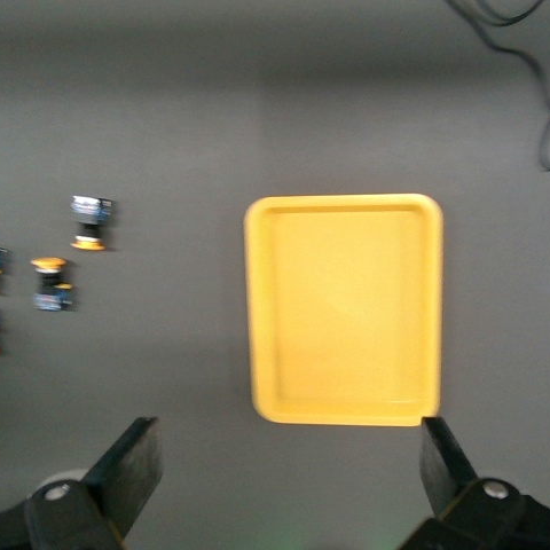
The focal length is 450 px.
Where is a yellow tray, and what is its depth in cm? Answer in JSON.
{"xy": [345, 266], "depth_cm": 64.5}
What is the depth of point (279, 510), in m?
0.723
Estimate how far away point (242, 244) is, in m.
0.660
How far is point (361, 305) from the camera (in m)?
0.651
